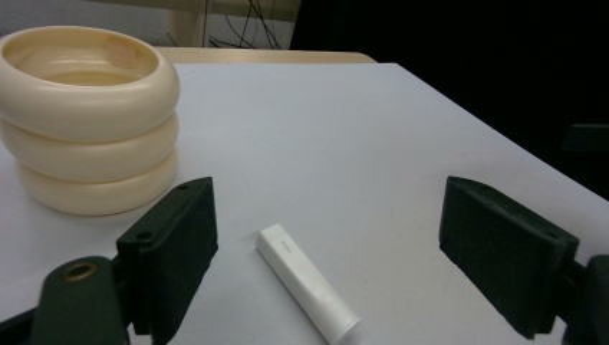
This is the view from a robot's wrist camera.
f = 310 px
**Question:** Could you figure out which of the surface at <303, 147> and the surface at <177, 319> is farther away?
**Answer:** The surface at <303, 147>

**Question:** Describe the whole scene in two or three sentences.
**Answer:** A pair of dark gripper jaws is open over a white tabletop, with a slim white bar-shaped object lying between them. On the left is a cream-coloured, hollow piece shaped like stacked rings. Behind the table it's mostly dark, with some thin cables visible near the top.

**Question:** For this image, determine the depth of the stick located at <309, 292>.
**Answer:** About 8.1 inches

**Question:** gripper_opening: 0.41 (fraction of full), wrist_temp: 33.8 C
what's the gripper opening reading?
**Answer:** The gripper opening reads 0.41 of full.

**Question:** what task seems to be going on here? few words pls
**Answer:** Probably picking up the small white object

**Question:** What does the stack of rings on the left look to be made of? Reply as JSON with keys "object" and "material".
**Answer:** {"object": "stack of rings", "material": "plastic"}

**Question:** Along the viewing direction, how far away is the surface at <543, 283>?
**Answer:** About 2.6 inches

